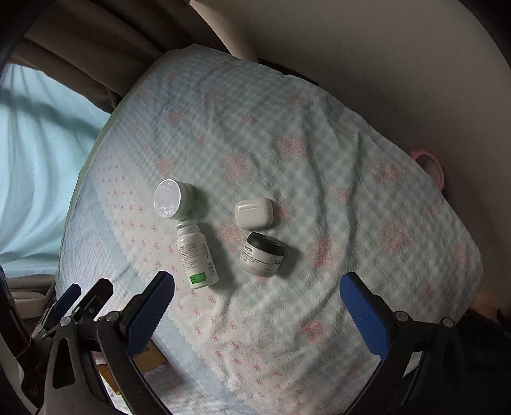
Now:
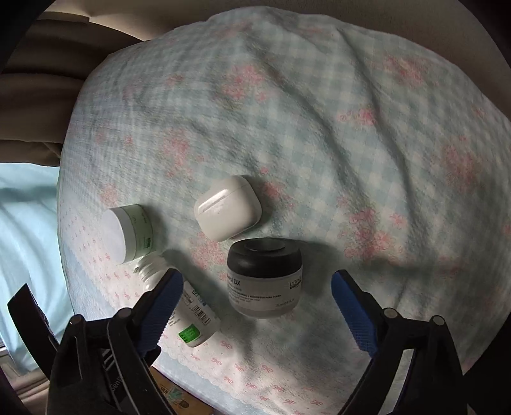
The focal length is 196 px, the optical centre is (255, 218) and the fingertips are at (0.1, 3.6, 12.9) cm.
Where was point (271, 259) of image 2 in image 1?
[271, 244]
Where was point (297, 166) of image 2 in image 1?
[299, 207]
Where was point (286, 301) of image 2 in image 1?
[270, 269]
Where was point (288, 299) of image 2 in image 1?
[271, 268]
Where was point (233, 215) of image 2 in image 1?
[257, 218]
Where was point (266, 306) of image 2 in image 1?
[259, 267]
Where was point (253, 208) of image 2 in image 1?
[269, 219]
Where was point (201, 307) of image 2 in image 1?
[212, 264]
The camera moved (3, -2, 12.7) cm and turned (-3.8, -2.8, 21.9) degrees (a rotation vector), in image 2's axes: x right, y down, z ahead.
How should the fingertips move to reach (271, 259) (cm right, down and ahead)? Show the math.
Match in image 1: (271, 244)
Lens distortion: small
With the camera's turn undone = (271, 244) rotated by (3.8, 2.8, -21.9) degrees = (286, 222)
Shift in y = 222 - 259 = -37 px
Pixels from centre = 222 - 218 = 4 px
Depth = (focal length * move down - pixels from centre * move ahead) / shift = (196 * (-2) - 4 * 12.7) / (-37) = (-392 - 50.8) / (-37) = -442.8 / (-37) = 12.0 cm
Right of the camera = (x - centre x) * depth / focal length = (271 - 255) * 12.0 / 196 = 1.0 cm
Down from the camera = (y - centre y) * depth / focal length = (259 - 218) * 12.0 / 196 = 2.5 cm
Offset = (right, down, depth) - fingertips = (1.0, 2.5, 12.0) - (0.1, 3.6, 12.9) = (0.9, -1.1, -0.9) cm
Would the fingertips close on that exact spot? maybe
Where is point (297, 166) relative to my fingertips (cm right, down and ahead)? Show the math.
Match in image 1: (299, 207)
Lens distortion: small
With the camera's turn undone = (299, 207) rotated by (3.8, 2.8, -21.9) degrees = (299, 176)
Shift in y = 176 - 166 = 10 px
Pixels from centre = 176 - 218 = -42 px
Depth = (focal length * move down - pixels from centre * move ahead) / shift = (196 * (-2) - (-42) * 12.7) / 10 = (-392 - (-533.4)) / 10 = 141.4 / 10 = 14.1 cm
Right of the camera: about 3.2 cm
Down from the camera: about -3.9 cm
Offset = (right, down, depth) - fingertips = (3.2, -3.9, 14.1) - (0.1, 3.6, 12.9) = (3.1, -7.5, 1.2) cm
Would the fingertips close on that exact spot? no
